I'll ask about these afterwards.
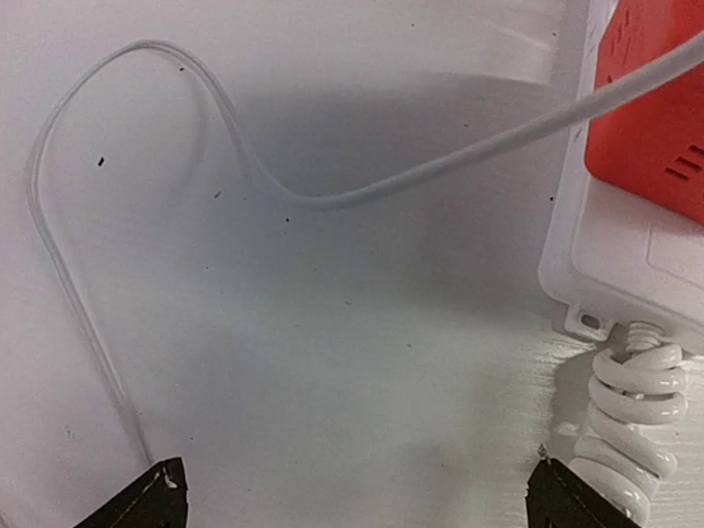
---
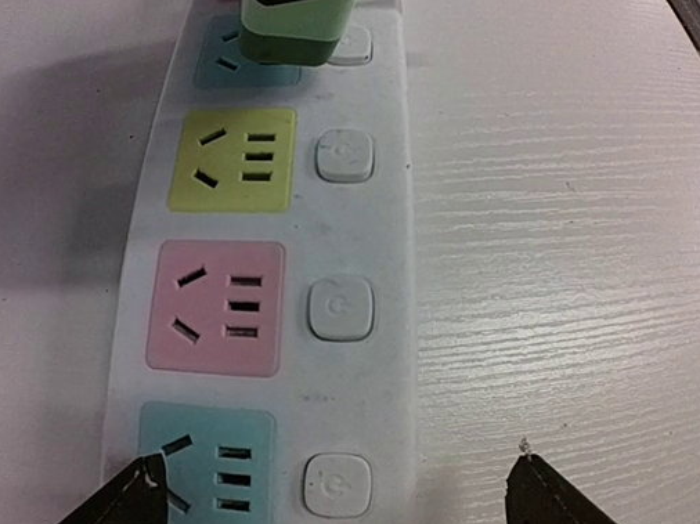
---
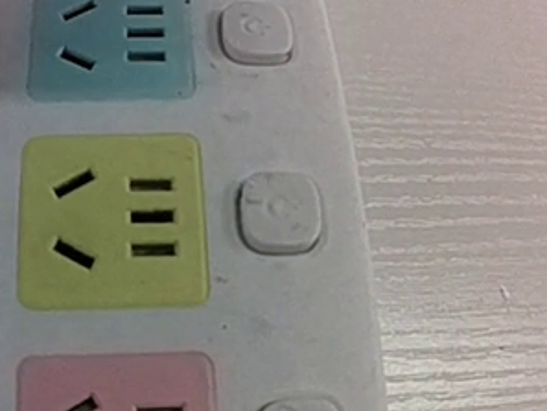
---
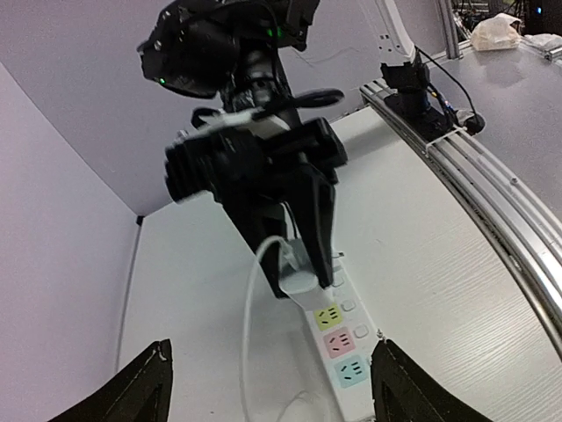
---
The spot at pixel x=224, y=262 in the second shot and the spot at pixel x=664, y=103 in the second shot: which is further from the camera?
The spot at pixel x=664, y=103 in the second shot.
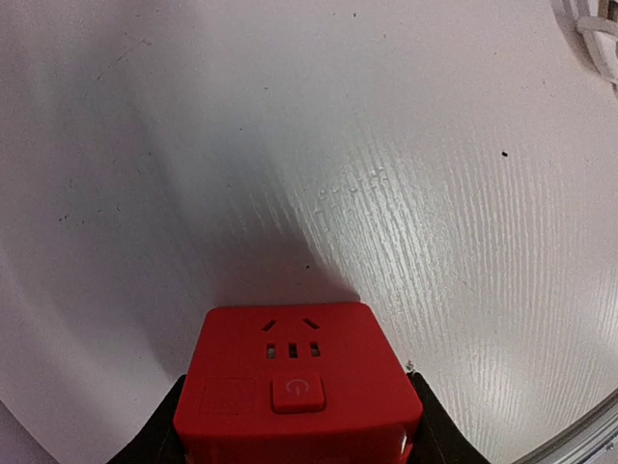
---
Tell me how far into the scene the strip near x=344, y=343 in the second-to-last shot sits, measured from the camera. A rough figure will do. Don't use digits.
Thirteen inches.
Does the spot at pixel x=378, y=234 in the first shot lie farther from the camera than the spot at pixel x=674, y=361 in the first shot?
Yes.
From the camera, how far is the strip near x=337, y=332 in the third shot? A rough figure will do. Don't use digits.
Four inches.
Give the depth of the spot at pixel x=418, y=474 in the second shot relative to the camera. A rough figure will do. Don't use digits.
Five inches.
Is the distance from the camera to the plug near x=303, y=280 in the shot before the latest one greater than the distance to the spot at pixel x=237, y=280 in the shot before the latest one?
No.
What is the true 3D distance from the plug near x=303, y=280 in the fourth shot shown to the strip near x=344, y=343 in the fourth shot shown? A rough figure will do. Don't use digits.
Eight inches.
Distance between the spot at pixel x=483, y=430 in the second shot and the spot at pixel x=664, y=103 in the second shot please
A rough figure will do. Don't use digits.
Six inches.
